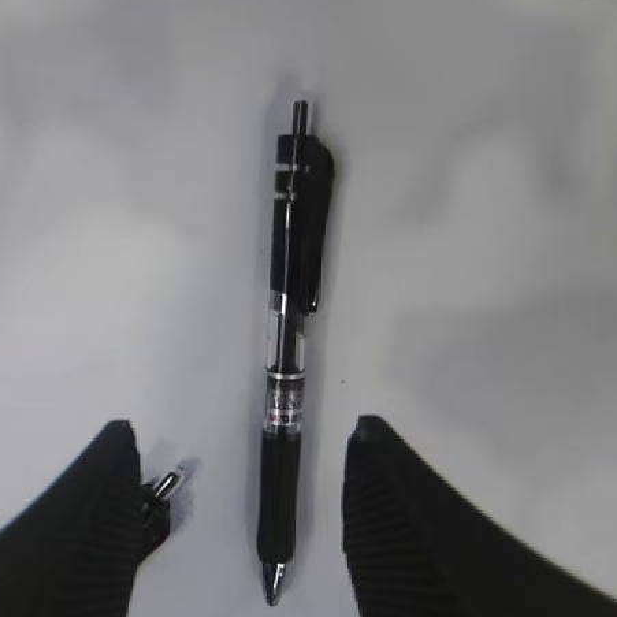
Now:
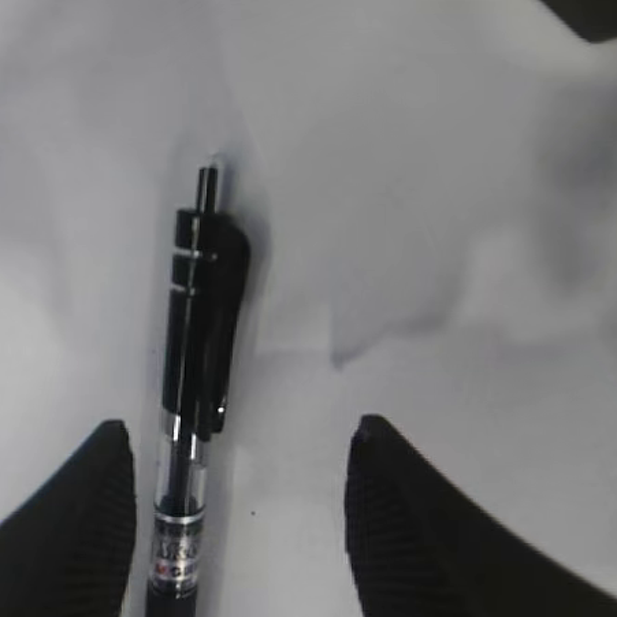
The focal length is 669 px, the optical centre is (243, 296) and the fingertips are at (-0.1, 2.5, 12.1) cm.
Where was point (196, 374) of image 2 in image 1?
[296, 264]
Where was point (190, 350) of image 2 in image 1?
[292, 243]
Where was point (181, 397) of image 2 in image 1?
[286, 278]
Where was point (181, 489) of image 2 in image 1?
[288, 352]
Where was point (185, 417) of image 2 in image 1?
[290, 296]
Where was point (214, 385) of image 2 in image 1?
[309, 275]
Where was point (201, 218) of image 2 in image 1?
[298, 138]
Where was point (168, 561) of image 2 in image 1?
[279, 410]
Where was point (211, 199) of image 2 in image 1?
[304, 125]
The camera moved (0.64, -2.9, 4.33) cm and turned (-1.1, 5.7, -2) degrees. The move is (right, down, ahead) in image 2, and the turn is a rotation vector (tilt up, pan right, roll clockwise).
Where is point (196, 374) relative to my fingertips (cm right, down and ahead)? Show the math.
Match in image 1: (296, 264)
Lens distortion: small
With the camera's turn undone = (296, 264) rotated by (1.1, -5.7, 2) degrees = (231, 252)
Parallax in y = 252 - 374 = -122 px
Pixels from centre = 252 - 296 = -44 px
Depth = (focal length * move down - pixels from centre * move ahead) / parallax = (669 * (-2.9) - (-44) * 4.33) / (-122) = (-1940.1 - (-190.52)) / (-122) = -1749.58 / (-122) = 14.3 cm
Right of the camera = (x - centre x) * depth / focal length = (196 - 243) * 14.3 / 669 = -1.0 cm
Down from the camera = (y - centre y) * depth / focal length = (374 - 296) * 14.3 / 669 = 1.7 cm
From the fingertips = (right, down, depth) - fingertips = (-1.0, 1.7, 14.3) - (-0.1, 2.5, 12.1) = (-0.9, -0.8, 2.2) cm
Between the fingers? no
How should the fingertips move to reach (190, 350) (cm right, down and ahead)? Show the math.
Match in image 1: (292, 243)
Lens distortion: small
With the camera's turn undone = (292, 243) rotated by (1.1, -5.7, 2) degrees = (227, 231)
Parallax in y = 231 - 350 = -119 px
Pixels from centre = 231 - 296 = -65 px
Depth = (focal length * move down - pixels from centre * move ahead) / parallax = (669 * (-2.9) - (-65) * 4.33) / (-119) = (-1940.1 - (-281.45)) / (-119) = -1658.65 / (-119) = 13.9 cm
Right of the camera = (x - centre x) * depth / focal length = (190 - 243) * 13.9 / 669 = -1.1 cm
Down from the camera = (y - centre y) * depth / focal length = (350 - 296) * 13.9 / 669 = 1.1 cm
From the fingertips = (right, down, depth) - fingertips = (-1.1, 1.1, 13.9) - (-0.1, 2.5, 12.1) = (-1.0, -1.4, 1.8) cm
Between the fingers? no
